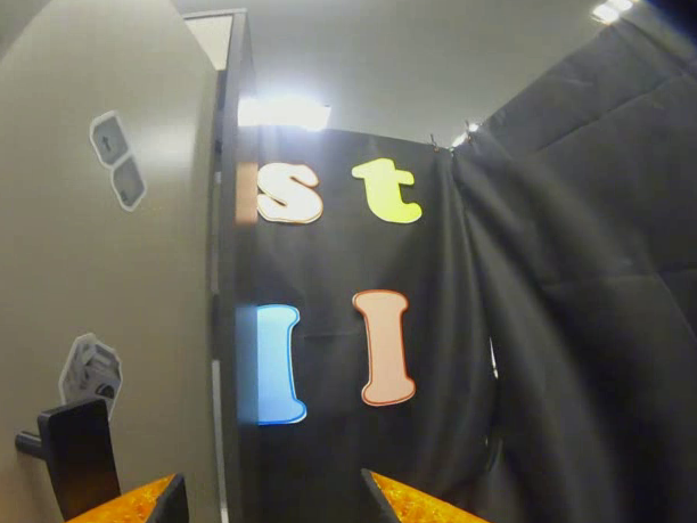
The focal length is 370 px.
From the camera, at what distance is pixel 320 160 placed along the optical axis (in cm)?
109.3

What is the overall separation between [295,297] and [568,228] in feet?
2.21

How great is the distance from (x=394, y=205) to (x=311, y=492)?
0.91 m

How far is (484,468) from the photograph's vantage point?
0.80m

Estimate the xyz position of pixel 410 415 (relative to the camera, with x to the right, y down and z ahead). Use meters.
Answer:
(0.173, 0.428, 0.832)

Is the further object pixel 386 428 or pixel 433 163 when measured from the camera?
pixel 433 163

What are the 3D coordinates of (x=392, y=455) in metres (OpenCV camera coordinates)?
(0.133, 0.531, 0.778)

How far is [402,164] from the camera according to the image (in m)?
1.22

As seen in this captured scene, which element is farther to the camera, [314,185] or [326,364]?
[314,185]

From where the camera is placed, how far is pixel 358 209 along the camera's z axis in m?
1.03

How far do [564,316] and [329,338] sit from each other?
554 mm

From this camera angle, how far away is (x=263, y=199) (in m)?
0.92

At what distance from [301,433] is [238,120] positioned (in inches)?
26.92

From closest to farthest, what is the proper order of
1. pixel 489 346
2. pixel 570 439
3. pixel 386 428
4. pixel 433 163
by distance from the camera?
pixel 570 439 → pixel 386 428 → pixel 489 346 → pixel 433 163

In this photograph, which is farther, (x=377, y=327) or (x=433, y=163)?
(x=433, y=163)

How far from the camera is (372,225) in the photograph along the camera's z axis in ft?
3.33

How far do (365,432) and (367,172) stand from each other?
0.85 metres

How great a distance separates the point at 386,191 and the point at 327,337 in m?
0.57

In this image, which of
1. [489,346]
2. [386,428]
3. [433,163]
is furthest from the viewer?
[433,163]

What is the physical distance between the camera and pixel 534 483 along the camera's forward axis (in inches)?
24.33

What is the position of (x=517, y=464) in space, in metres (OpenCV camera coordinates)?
(0.467, 0.537, 0.715)

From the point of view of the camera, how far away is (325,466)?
69.3 cm

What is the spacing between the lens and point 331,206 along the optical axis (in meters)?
1.00
